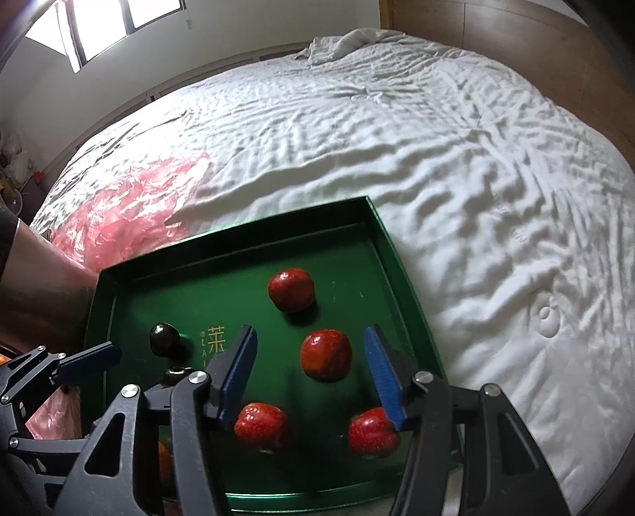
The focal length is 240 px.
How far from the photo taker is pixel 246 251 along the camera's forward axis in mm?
222

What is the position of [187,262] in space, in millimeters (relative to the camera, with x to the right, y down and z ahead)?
(-122, -3, 221)

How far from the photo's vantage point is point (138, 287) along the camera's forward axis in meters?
0.218

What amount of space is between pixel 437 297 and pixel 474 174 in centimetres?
16.8

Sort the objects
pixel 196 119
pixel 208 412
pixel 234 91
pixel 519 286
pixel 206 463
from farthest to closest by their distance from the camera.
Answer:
pixel 234 91 > pixel 196 119 > pixel 519 286 > pixel 208 412 > pixel 206 463

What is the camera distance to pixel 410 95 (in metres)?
0.411

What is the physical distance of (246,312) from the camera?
189 mm

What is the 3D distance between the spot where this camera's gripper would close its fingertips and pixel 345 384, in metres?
0.053

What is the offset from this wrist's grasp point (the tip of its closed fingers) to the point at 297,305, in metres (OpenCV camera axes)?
(-0.010, -0.009, 0.040)

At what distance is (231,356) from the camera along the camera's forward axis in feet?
0.295

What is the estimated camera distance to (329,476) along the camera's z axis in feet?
0.374

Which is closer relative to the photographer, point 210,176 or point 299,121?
point 210,176

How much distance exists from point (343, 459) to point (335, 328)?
0.095 metres

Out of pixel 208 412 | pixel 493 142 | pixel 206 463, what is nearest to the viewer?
pixel 206 463

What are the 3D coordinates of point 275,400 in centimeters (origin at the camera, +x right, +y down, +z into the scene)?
(-2.4, 9.2, 14.9)

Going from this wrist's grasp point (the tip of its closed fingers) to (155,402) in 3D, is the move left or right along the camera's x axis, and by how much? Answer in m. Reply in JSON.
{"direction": "left", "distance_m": 0.057}

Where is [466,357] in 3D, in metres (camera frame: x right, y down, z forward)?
(0.113, 0.066, 0.142)

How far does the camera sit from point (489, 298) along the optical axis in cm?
15.9

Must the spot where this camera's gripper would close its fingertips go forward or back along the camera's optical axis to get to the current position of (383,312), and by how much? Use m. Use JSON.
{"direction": "forward", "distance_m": 0.047}

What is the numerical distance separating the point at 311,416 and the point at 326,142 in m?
0.317

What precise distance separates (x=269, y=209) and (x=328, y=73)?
644mm

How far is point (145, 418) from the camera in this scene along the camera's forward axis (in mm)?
57

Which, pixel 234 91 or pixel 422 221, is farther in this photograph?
pixel 234 91

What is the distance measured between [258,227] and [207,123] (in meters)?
0.400

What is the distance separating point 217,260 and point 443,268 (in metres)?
0.203

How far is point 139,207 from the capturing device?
26.5cm
